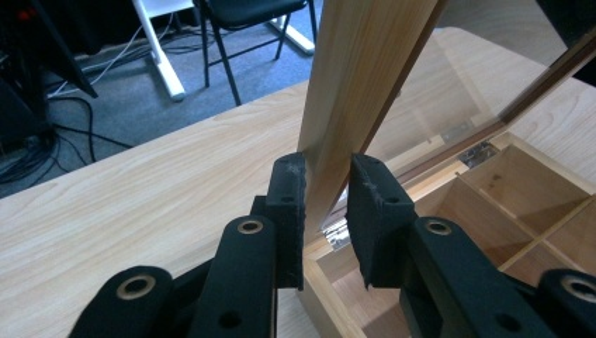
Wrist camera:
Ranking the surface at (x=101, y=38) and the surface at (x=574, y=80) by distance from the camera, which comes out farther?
surface at (x=101, y=38)
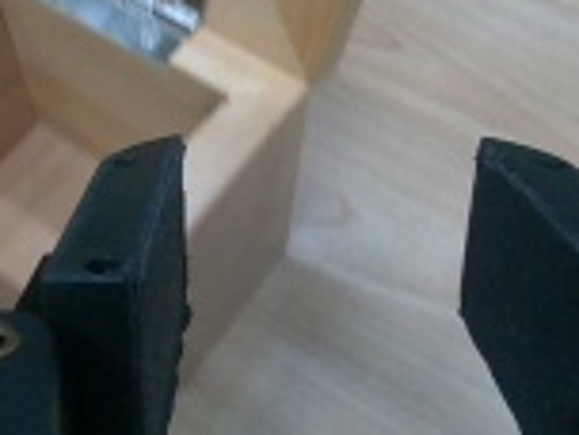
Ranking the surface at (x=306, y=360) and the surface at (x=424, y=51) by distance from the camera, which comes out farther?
surface at (x=424, y=51)
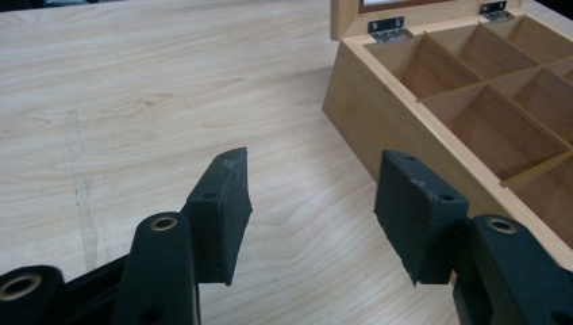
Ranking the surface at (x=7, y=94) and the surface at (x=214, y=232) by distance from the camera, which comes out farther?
surface at (x=7, y=94)
